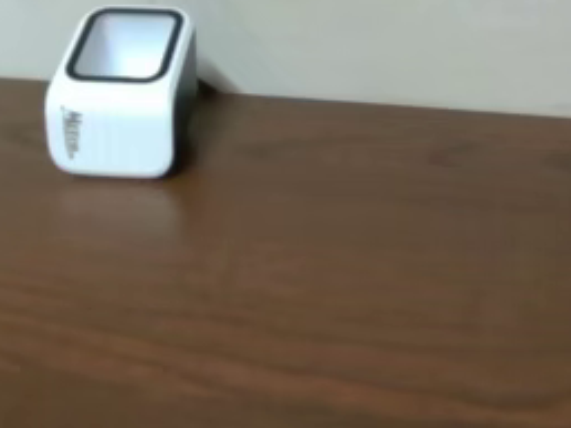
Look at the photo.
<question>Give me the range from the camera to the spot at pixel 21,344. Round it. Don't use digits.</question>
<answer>Thirty-six centimetres</answer>
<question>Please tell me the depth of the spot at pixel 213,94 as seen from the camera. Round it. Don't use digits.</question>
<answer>Sixty-three centimetres</answer>
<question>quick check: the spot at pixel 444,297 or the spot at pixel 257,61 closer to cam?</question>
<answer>The spot at pixel 444,297</answer>
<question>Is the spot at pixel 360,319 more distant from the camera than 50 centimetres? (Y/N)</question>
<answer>N</answer>
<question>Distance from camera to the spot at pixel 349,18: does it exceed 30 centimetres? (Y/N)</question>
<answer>Y</answer>
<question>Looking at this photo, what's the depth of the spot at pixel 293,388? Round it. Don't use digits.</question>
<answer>Thirty-three centimetres</answer>
